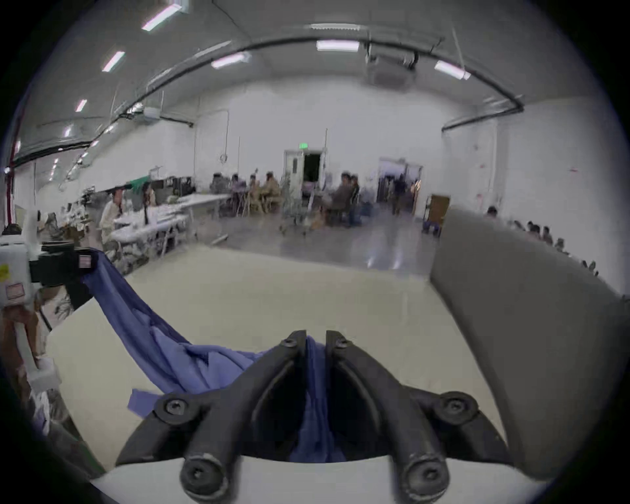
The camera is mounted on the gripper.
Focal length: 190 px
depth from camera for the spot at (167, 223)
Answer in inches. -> 45.4 in
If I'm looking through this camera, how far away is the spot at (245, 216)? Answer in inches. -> 193.5 in
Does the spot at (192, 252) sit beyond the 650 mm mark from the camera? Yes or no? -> yes
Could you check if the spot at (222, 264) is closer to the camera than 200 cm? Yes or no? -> yes
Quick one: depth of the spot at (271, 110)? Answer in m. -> 5.716 m
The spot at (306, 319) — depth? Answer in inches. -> 29.9 in
